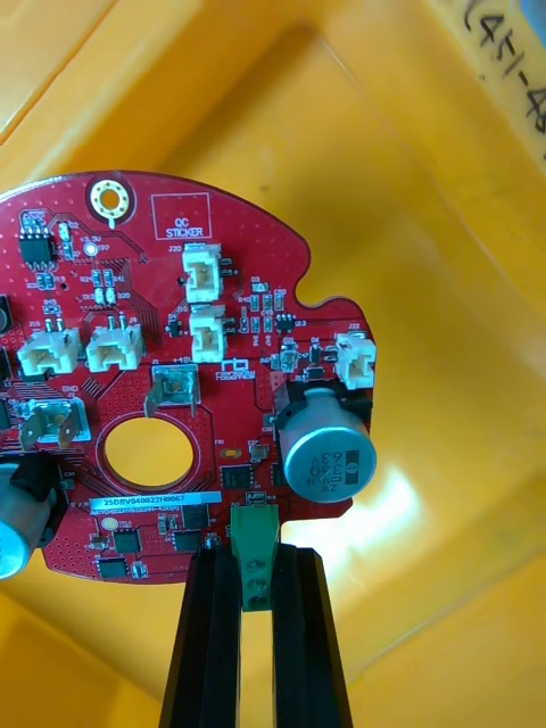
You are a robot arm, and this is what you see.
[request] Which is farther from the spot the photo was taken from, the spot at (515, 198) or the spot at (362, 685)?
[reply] the spot at (362, 685)
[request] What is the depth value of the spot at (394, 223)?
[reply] 18.4 centimetres
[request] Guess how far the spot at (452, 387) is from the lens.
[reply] 20.6 centimetres
